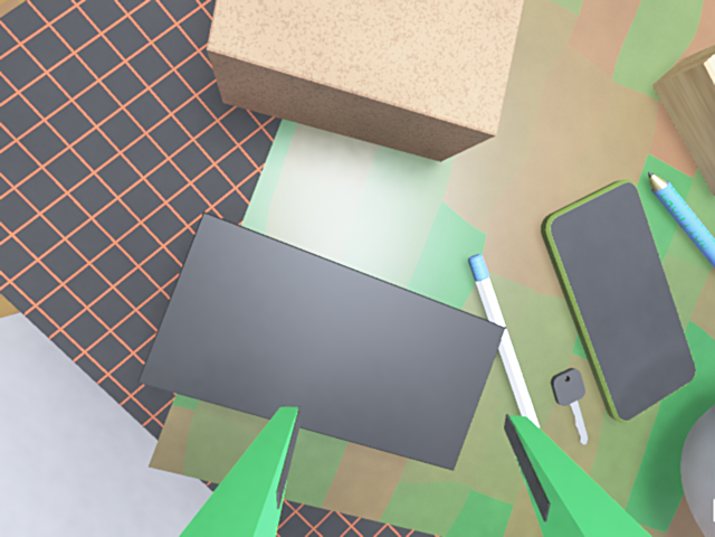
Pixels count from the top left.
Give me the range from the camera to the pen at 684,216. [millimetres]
263 mm

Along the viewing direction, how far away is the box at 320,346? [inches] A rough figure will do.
7 in

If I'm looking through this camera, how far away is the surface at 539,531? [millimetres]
264 mm

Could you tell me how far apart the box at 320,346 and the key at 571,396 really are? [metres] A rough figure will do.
0.18 m

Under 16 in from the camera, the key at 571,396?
yes

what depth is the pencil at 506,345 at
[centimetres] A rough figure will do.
24 cm

